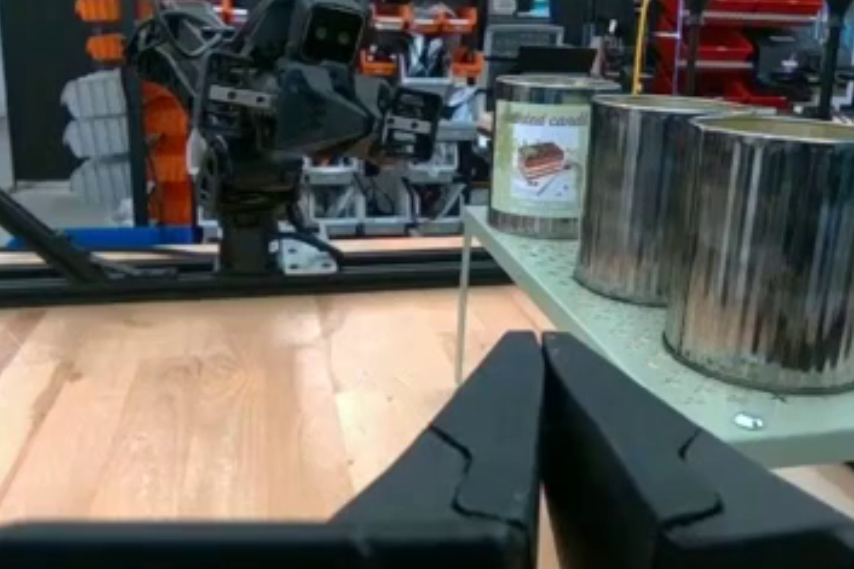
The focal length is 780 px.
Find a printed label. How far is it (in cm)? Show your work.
Location: (540, 129)
Edges: (536, 216), (543, 105)
Size in the image = sqrt((543 - 536)^2 + (216 - 105)^2) = 111 px
Real size ≈ 6.3 cm
Depth = focal length * real size / size in the image = 780 * 6.3 / 111 = 44.3 cm
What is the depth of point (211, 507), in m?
0.417
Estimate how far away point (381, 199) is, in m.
2.434
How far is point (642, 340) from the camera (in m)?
0.304
